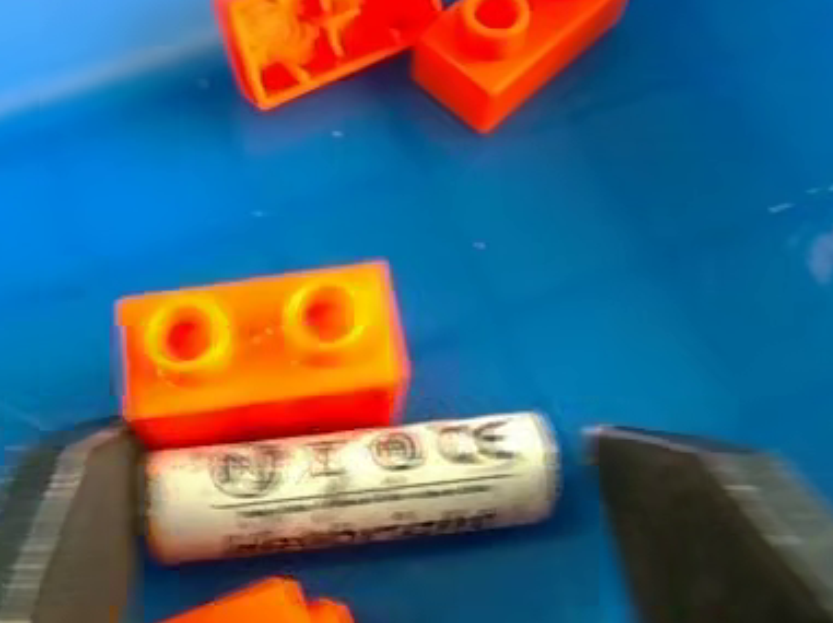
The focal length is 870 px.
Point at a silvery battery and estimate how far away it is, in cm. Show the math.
Pixel: (442, 475)
Endpoints: (147, 510), (557, 464)
Size in the image = sqrt((557 - 147)**2 + (510 - 464)**2) = 413 px
Physical size ~ 4.9 cm
Depth = focal length * physical size / size in the image = 870 * 4.9 / 413 = 10.3 cm
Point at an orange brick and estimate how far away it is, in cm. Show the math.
Pixel: (278, 355)
Endpoints: (121, 373), (403, 340)
Size in the image = sqrt((403 - 121)**2 + (373 - 340)**2) = 284 px
Physical size ~ 3.3 cm
Depth = focal length * physical size / size in the image = 870 * 3.3 / 284 = 10.1 cm
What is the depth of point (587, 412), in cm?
11.4
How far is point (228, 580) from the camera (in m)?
0.110
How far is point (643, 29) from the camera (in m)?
0.132
